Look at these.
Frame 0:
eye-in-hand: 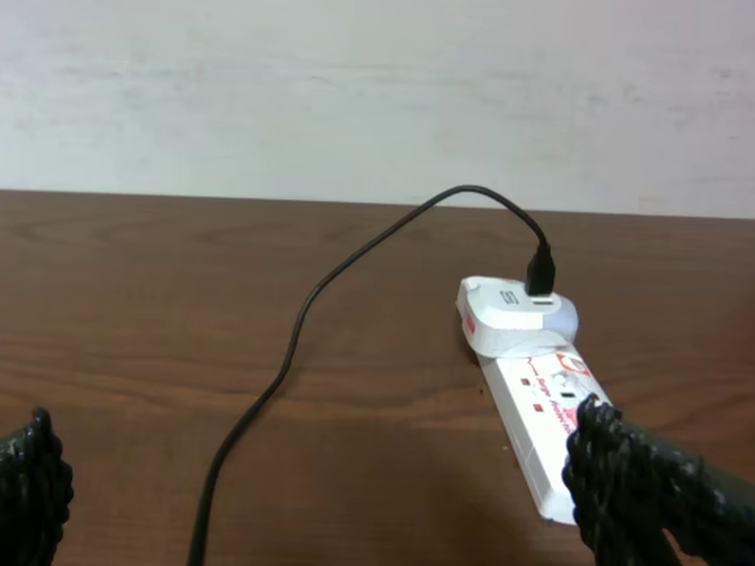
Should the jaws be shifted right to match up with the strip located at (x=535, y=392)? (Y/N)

Y

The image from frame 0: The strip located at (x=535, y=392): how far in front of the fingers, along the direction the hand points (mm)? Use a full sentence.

The strip located at (x=535, y=392) lies ahead of the gripper tips, along the gripper axis, by 178 mm.

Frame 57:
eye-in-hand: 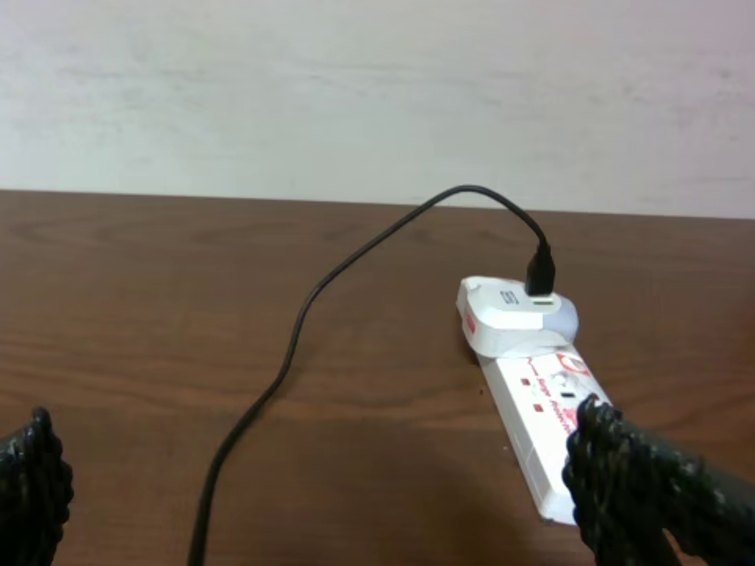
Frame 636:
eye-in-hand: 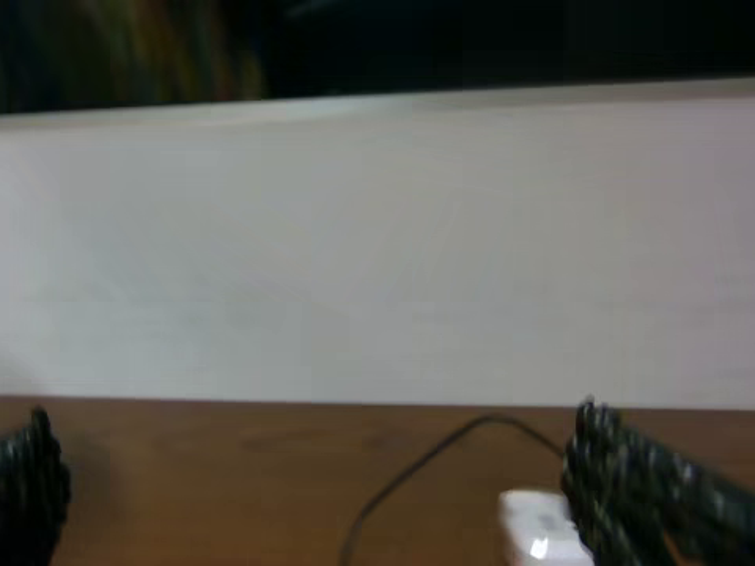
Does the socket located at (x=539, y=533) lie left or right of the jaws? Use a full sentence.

To grasp the socket located at (x=539, y=533), the jaws have to slide right.

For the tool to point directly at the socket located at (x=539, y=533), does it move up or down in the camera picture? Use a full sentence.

For the jaws to point directly at the socket located at (x=539, y=533), the camera frame direction is down.

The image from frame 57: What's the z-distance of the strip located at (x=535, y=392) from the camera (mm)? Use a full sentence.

From where the picture was taken, the strip located at (x=535, y=392) is about 304 mm away.

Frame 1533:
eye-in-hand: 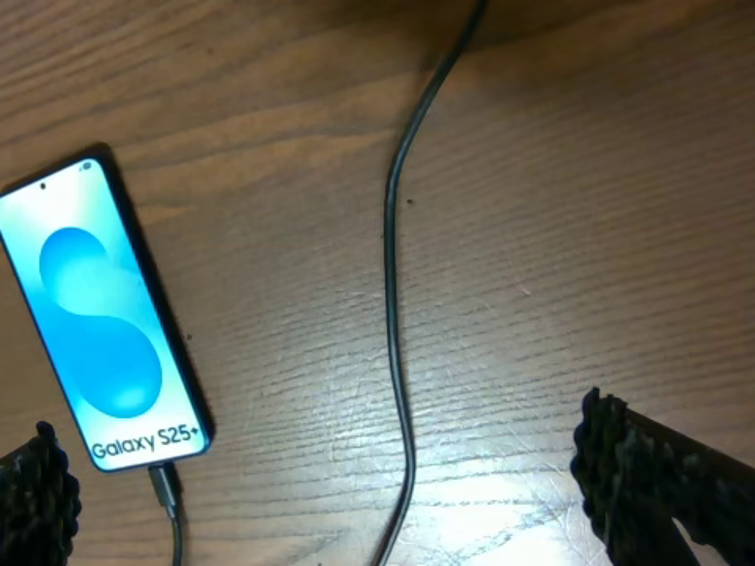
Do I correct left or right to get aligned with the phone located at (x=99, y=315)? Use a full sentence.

Measured against the claw, the phone located at (x=99, y=315) lies left.

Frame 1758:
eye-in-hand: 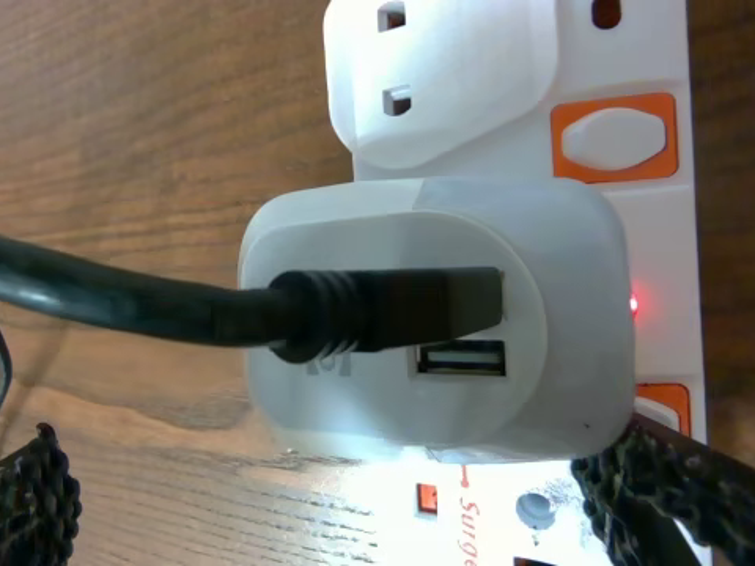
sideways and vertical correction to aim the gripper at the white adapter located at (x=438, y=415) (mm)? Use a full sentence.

Lining the jaws up with the white adapter located at (x=438, y=415) requires a translation of 20 mm to the right and 20 mm up.

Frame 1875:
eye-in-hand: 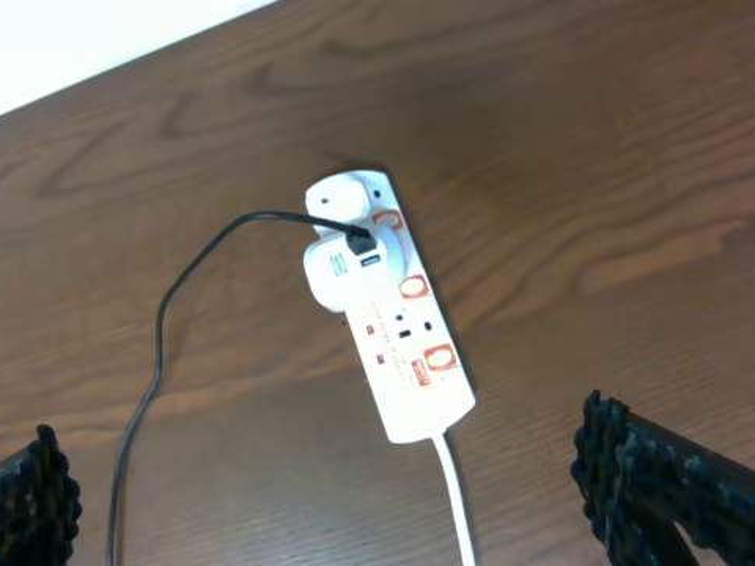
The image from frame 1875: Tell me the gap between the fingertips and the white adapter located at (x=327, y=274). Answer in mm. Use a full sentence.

The Euclidean distance from the gripper fingertips to the white adapter located at (x=327, y=274) is 263 mm.

